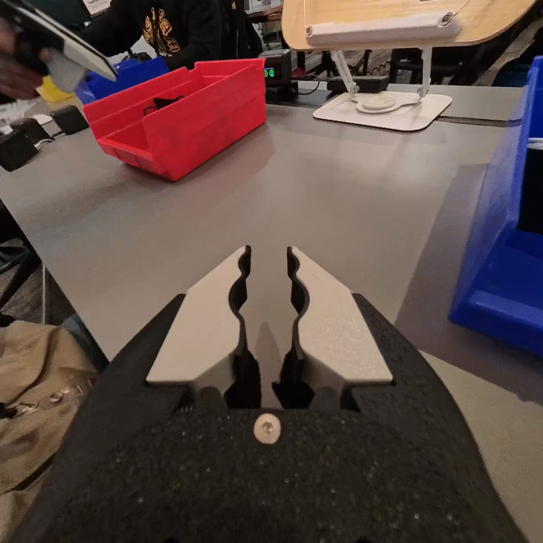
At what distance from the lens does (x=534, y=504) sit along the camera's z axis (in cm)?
12.1

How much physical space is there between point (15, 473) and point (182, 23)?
148.6 centimetres

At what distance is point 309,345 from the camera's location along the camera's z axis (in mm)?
73

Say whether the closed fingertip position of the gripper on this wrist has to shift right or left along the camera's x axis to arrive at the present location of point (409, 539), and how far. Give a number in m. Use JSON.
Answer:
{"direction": "right", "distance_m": 0.023}

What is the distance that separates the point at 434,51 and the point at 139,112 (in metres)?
1.730

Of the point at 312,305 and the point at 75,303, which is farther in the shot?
the point at 75,303

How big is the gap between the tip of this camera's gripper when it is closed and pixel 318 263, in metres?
0.105

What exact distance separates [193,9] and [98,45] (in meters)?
0.581

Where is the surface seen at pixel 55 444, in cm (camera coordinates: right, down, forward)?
(-18.9, 15.1, 19.9)

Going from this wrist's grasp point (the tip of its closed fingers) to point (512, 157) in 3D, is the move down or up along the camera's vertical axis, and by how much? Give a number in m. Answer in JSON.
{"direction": "up", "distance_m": 0.062}

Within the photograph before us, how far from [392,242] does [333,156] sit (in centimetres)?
20.5

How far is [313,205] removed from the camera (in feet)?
1.001

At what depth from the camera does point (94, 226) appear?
0.353m

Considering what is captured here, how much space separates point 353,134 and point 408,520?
48.9cm

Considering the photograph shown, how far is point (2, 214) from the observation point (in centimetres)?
85.9

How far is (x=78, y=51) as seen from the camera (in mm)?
277

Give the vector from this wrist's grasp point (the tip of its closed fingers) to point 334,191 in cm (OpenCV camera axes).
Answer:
(8.8, -9.5, 16.4)

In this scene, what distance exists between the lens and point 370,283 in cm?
21.8

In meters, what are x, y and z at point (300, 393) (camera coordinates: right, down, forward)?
(0.021, 0.091, 0.170)

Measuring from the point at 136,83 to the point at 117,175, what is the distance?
574 mm

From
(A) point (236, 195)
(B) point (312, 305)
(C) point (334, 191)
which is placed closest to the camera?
(B) point (312, 305)

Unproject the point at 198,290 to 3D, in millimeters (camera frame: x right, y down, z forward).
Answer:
(-31, 8, 96)

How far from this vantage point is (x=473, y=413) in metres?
0.147

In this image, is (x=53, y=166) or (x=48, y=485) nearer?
(x=48, y=485)

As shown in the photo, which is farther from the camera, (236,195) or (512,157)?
(236,195)

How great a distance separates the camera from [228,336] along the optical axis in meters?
0.076

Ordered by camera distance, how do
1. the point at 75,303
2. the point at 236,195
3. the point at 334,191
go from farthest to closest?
the point at 236,195
the point at 334,191
the point at 75,303
